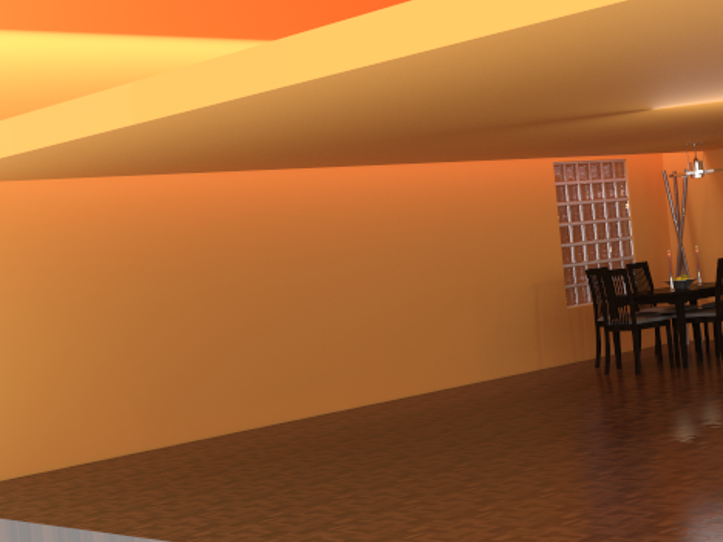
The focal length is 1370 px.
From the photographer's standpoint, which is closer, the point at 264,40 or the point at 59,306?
the point at 59,306

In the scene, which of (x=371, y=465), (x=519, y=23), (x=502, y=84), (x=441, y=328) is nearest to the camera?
(x=519, y=23)

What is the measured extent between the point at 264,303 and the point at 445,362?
191cm

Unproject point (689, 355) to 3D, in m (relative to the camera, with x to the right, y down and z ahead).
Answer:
(2.68, 0.70, 11.49)

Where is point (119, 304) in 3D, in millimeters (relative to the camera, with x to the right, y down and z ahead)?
(-1522, 213, 8543)

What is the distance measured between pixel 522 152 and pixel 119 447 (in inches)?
143

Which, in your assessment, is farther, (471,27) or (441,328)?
(441,328)

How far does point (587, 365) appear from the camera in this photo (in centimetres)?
1153

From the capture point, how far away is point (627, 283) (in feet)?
34.1

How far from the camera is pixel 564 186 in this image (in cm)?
1196

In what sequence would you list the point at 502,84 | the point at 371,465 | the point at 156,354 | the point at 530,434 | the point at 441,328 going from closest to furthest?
the point at 502,84 < the point at 371,465 < the point at 530,434 < the point at 156,354 < the point at 441,328

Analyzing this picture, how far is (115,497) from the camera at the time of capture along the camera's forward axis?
6.83 m

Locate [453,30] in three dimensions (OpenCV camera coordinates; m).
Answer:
(0.28, -0.75, 4.33)

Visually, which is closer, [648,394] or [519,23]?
[519,23]

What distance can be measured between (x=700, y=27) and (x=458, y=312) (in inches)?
250

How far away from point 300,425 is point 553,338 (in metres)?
3.24

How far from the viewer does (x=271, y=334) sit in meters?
9.43

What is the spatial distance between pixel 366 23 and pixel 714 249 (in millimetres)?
8779

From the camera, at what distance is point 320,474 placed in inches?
275

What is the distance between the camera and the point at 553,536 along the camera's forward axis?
5036 mm

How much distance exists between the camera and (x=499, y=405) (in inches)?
365

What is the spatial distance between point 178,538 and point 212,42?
14.7 ft

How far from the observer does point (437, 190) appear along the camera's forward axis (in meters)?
10.8
